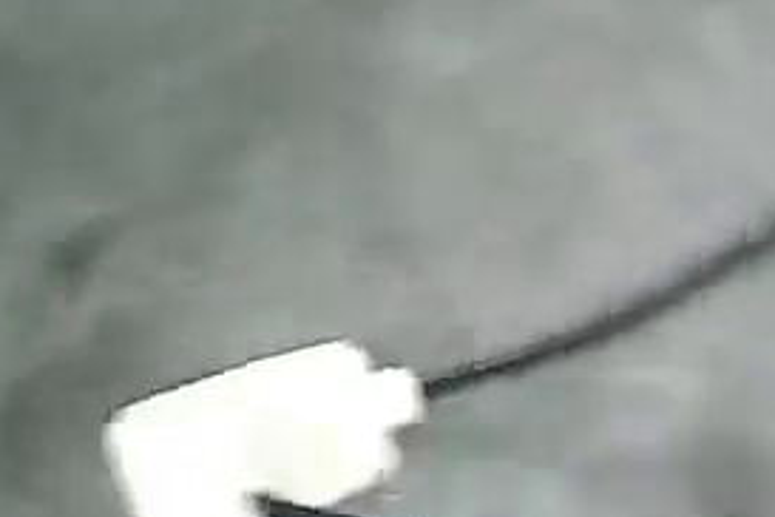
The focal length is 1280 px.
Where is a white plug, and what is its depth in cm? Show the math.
Pixel: (293, 424)
Endpoints: (127, 493), (418, 388)
Size in the image = √((418 - 127)² + (493 - 388)²) = 309 px
True size ≈ 6.2 cm
Distance = focal length × true size / size in the image = 1280 × 6.2 / 309 = 25.7 cm
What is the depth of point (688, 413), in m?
0.268
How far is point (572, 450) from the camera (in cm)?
26.6
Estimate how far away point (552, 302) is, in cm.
26.1
